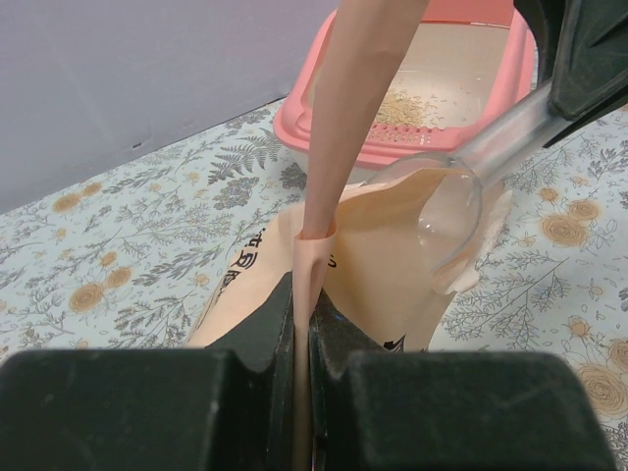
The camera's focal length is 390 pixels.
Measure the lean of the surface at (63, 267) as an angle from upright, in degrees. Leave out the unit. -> 90
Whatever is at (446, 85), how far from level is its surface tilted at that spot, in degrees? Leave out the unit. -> 11
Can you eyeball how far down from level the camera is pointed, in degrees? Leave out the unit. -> 48
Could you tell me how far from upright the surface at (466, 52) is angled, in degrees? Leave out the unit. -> 15
